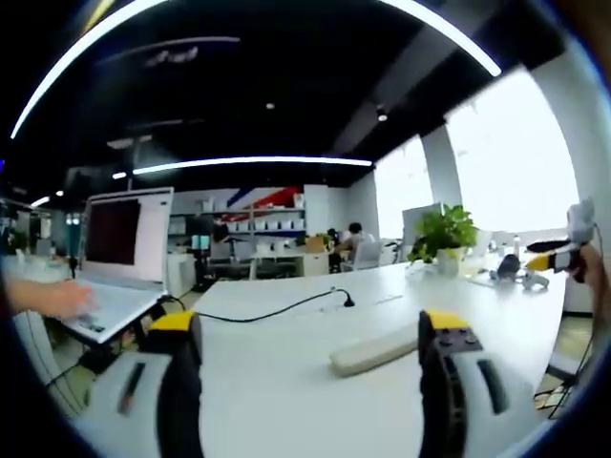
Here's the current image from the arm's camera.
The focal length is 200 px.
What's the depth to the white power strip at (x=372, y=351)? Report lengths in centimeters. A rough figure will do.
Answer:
The white power strip at (x=372, y=351) sits about 29 centimetres away.
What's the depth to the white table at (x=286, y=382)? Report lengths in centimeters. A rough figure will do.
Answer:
The white table at (x=286, y=382) sits about 24 centimetres away.
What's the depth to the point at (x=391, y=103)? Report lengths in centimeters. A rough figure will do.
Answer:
The point at (x=391, y=103) sits about 231 centimetres away.
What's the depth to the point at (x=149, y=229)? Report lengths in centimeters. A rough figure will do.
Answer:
The point at (x=149, y=229) sits about 35 centimetres away.
